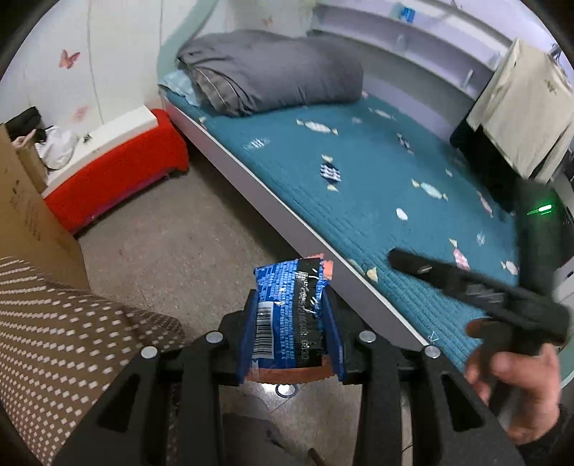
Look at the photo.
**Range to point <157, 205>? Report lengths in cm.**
100 cm

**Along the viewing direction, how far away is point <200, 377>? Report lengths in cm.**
5 cm

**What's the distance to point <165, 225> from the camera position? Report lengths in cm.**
95 cm

